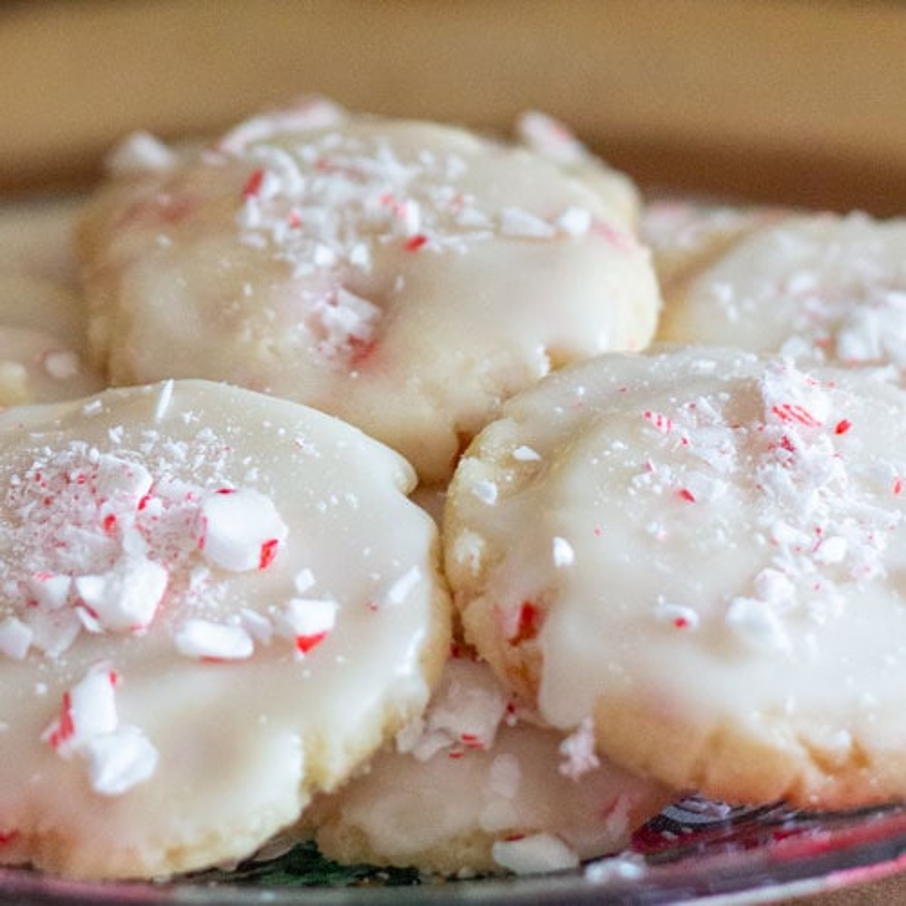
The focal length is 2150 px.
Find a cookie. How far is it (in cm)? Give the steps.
Pixel: (363, 270)
Opposite edges: (80, 254), (656, 287)
Size in pixels = sqrt((656 - 80)^2 + (287 - 254)^2) = 577 px
True size ≈ 6.1 cm
Depth = focal length * true size / size in pixels = 2150 * 6.1 / 577 = 22.7 cm
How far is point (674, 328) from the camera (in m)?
0.236
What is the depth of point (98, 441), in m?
0.207
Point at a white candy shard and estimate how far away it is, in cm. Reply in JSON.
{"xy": [124, 595], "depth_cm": 18.7}
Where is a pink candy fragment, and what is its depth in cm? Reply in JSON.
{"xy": [240, 530], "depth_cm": 19.3}
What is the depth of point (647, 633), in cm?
18.5
